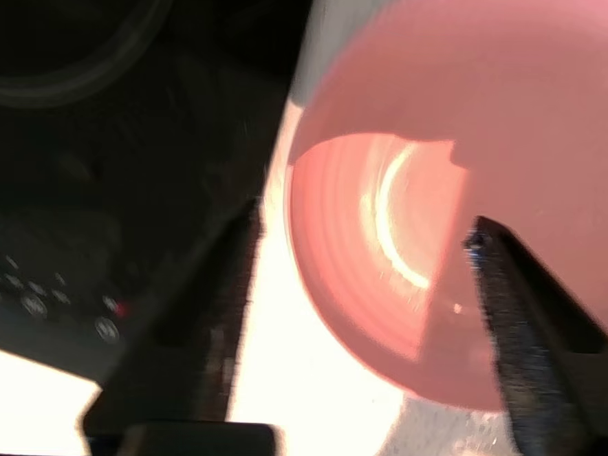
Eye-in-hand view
In terms of distance from the camera, does point (16, 91) exceed point (349, 452)? Reply YES or NO. Answer: NO.
Which one is more distant from the lens: point (414, 56) or point (373, 234)? Use a full sentence. Answer: Between point (414, 56) and point (373, 234), the one lying at greater depth is point (373, 234).
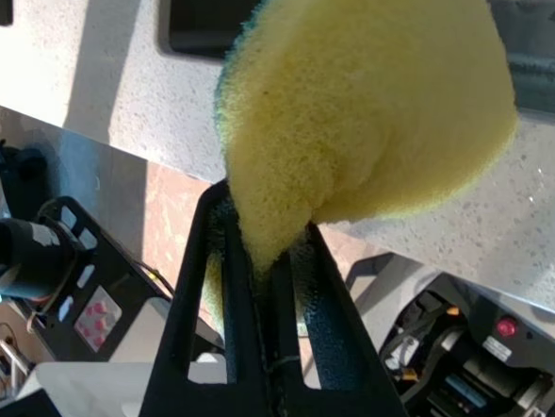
In terms of distance from the camera, does point (439, 322) exceed point (25, 148)? Reply YES or NO. Answer: NO.
Which one is more distant from the lens: point (521, 413) or point (79, 371)? Use a full sentence. Answer: Between point (521, 413) and point (79, 371), the one lying at greater depth is point (521, 413).
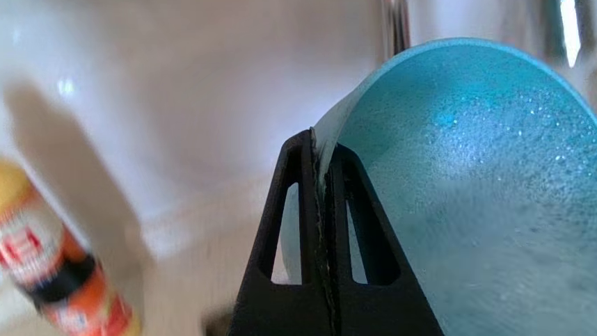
In terms of distance from the camera, does point (60, 270) exceed point (358, 43)? Reply YES or NO. Answer: NO.
Which one is more distant from the lens: point (181, 250) or point (107, 59)? Use a full sentence. Answer: Between point (181, 250) and point (107, 59), the one lying at greater depth is point (181, 250).
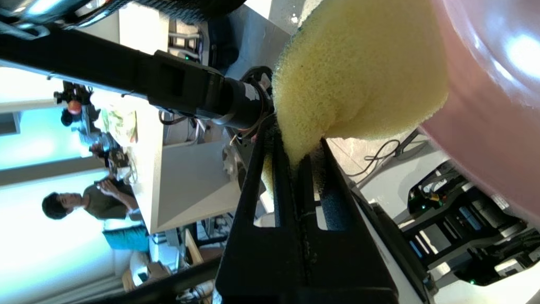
In terms of distance from the camera, does point (411, 281) exceed point (267, 58)? Reply YES or NO. Answer: NO.
Which one is more distant from the lens: point (9, 97) or point (420, 208)? Use a full sentence. Answer: Between point (9, 97) and point (420, 208), the one lying at greater depth is point (9, 97).
